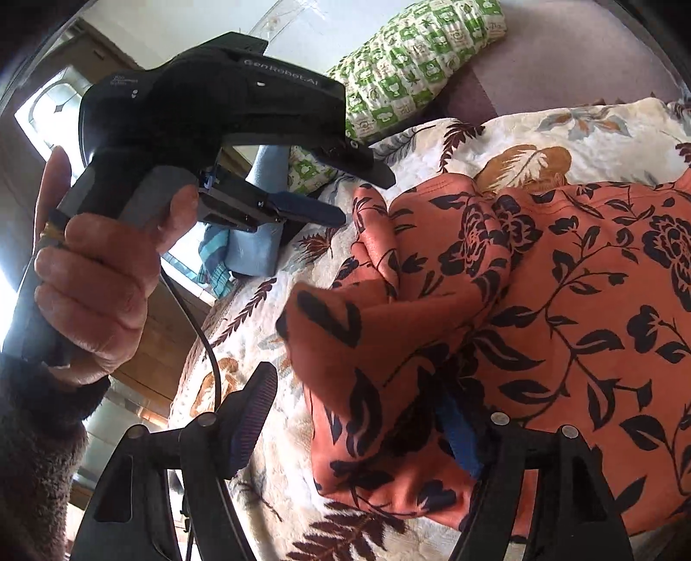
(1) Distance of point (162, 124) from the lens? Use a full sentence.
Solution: Point (162, 124) appears at a camera distance of 0.077 metres.
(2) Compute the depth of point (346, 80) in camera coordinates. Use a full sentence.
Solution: The distance between the lens and point (346, 80) is 0.363 metres.
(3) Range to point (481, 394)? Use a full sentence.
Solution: Point (481, 394) is at a depth of 0.124 metres.
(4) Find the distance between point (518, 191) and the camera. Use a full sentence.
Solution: The depth of point (518, 191) is 0.181 metres.
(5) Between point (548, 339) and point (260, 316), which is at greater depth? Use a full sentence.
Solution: Looking at point (548, 339) and point (260, 316), the one further back is point (260, 316).
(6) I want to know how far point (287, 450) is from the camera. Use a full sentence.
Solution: From the lens, point (287, 450) is about 0.206 metres away.
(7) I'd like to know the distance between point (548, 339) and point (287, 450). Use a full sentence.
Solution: The Euclidean distance from point (548, 339) to point (287, 450) measures 0.222 metres.
